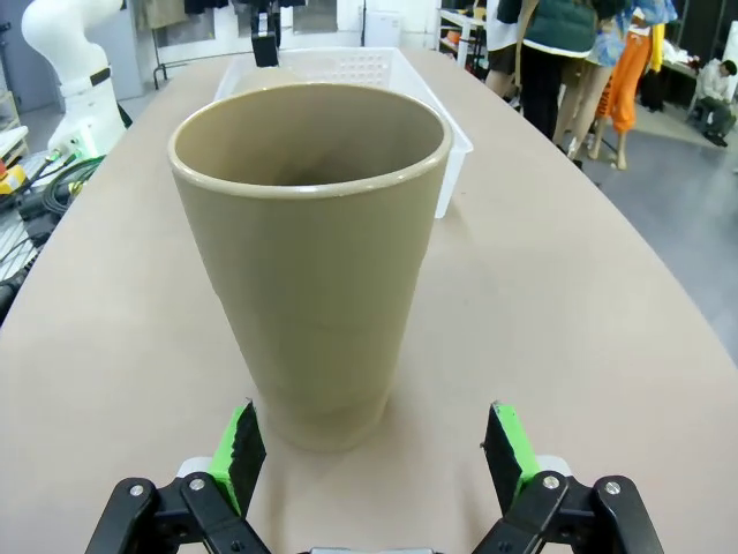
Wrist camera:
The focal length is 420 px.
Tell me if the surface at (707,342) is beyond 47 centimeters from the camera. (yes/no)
no
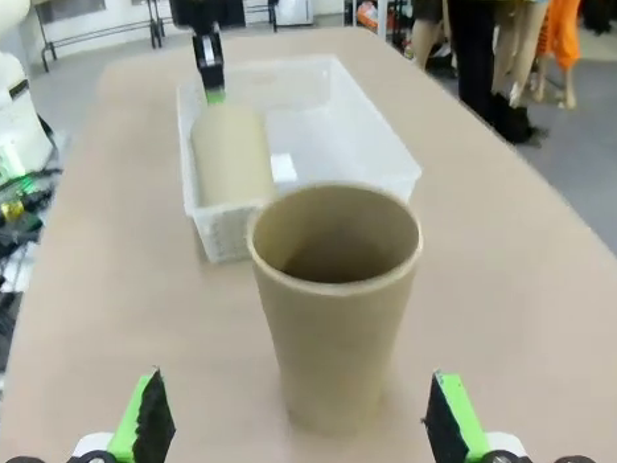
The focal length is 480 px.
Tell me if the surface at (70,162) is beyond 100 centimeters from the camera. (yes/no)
no
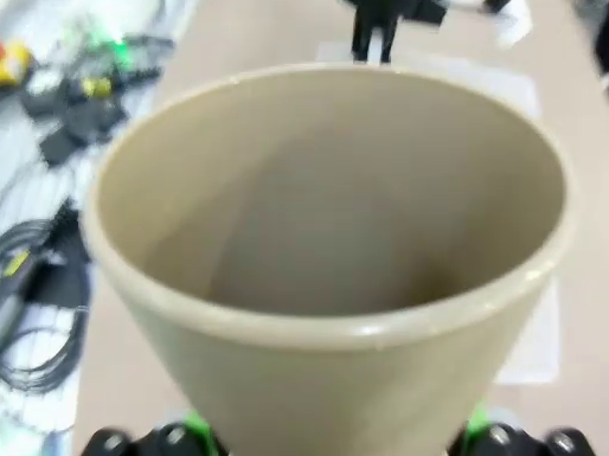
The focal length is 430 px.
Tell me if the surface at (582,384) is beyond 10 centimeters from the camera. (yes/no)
yes
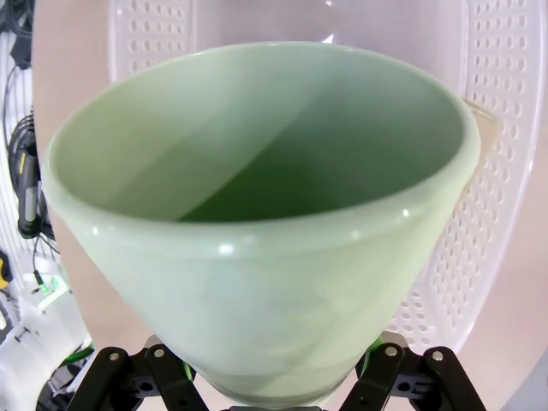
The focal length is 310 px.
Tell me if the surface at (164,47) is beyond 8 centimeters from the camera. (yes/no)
yes
